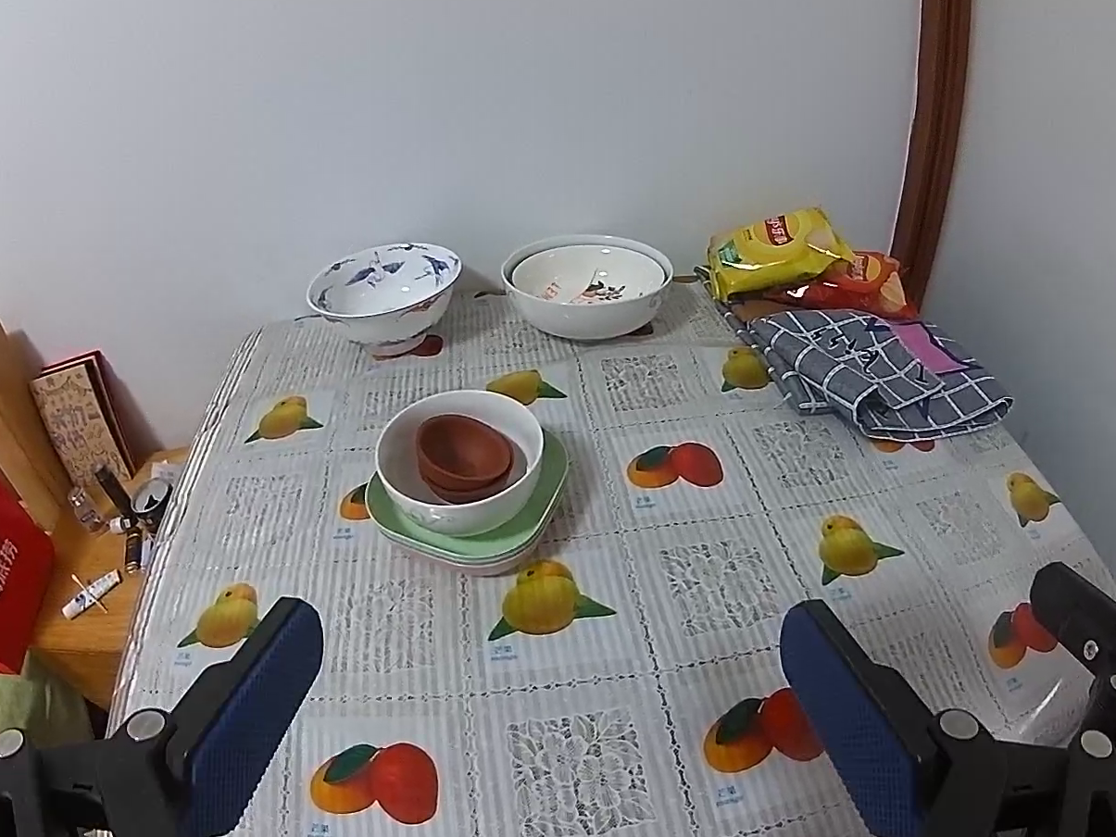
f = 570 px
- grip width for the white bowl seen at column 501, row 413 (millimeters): 120
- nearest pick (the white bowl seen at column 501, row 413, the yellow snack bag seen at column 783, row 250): white bowl
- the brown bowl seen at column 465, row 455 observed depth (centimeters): 43.2
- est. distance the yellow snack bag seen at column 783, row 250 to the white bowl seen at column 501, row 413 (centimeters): 42.5
